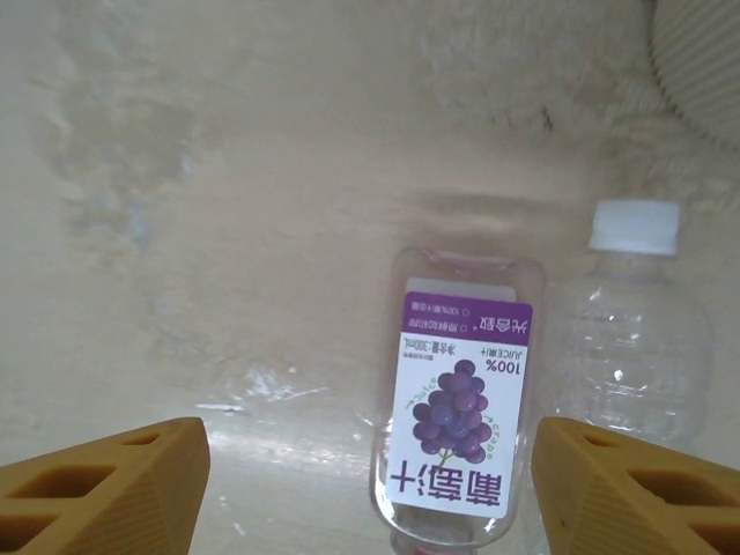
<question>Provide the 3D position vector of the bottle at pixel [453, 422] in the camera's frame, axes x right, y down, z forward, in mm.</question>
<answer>(37, 62, 192)</answer>
